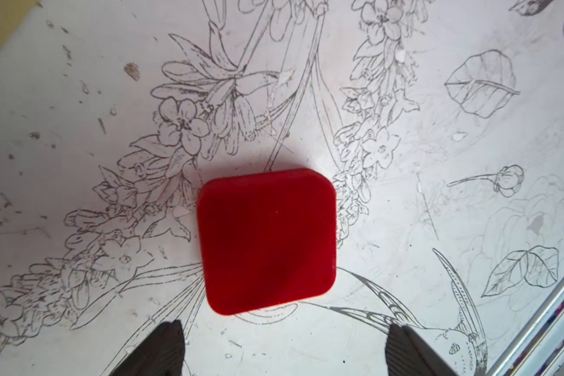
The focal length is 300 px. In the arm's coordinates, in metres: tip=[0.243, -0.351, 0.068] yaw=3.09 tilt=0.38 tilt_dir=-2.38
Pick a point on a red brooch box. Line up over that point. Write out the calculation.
Red brooch box: at (266, 240)
Spot straight below the gripper: (268, 285)
Offset right in the image ≈ -0.001 m
Offset up in the image ≈ 0.019 m
Image right, in the arm's axes = (cos(yaw), sin(yaw)) = (cos(3.09), sin(3.09)) = (-0.999, 0.052)
Image up, in the arm's axes = (-sin(yaw), cos(yaw)) = (-0.052, -0.999)
Move = offset right · image right + offset up · image up = -0.001 · (-0.999, 0.052) + 0.019 · (-0.052, -0.999) = (0.000, -0.019) m
New position = tip + move = (0.243, -0.351) + (0.000, -0.019) = (0.243, -0.370) m
Length of the move = √(0.000² + (-0.019)²) = 0.019 m
Lined up before the move (within 0.02 m)? 0.019 < 0.02, so yes
